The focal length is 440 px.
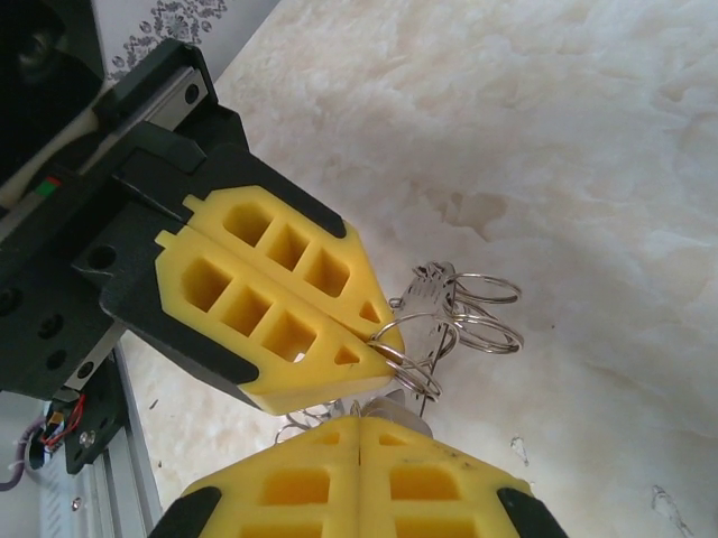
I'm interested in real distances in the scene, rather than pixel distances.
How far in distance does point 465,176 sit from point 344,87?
0.620 ft

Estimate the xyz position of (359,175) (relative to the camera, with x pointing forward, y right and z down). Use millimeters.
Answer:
(330, 0, -73)

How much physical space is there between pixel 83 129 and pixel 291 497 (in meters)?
0.107

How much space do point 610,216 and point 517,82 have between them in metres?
0.121

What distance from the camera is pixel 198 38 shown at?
625 millimetres

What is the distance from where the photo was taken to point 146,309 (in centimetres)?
9.6

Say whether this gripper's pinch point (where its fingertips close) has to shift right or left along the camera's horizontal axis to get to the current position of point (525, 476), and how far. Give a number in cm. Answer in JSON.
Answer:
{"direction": "right", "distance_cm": 6.7}

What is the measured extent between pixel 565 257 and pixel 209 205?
0.169m

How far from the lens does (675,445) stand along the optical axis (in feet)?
0.508

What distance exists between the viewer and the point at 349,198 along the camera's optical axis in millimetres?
325

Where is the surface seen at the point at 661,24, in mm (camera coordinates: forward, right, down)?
(236, 163, -135)

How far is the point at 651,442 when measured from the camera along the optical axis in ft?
0.523

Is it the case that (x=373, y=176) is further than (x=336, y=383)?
Yes

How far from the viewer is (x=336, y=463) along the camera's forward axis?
71mm

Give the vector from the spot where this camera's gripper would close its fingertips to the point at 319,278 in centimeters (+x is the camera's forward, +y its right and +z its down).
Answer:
(2.4, -1.1, -3.4)

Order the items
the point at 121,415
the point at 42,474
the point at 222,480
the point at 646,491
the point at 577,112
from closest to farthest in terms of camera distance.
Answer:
the point at 222,480 → the point at 646,491 → the point at 577,112 → the point at 121,415 → the point at 42,474

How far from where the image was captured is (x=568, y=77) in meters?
0.257

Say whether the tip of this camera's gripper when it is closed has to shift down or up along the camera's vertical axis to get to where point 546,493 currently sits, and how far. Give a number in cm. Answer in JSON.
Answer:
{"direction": "down", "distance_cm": 5.1}

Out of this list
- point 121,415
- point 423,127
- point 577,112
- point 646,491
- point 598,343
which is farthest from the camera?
point 121,415

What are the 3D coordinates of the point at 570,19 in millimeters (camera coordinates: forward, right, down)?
(277, 134, -161)

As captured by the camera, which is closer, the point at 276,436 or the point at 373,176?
the point at 276,436

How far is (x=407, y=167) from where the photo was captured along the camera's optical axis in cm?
30.3

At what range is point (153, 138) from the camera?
0.110m

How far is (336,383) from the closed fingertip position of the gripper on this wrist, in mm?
17

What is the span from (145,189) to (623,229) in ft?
0.642

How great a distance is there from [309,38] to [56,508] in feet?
1.710

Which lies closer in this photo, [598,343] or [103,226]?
[103,226]
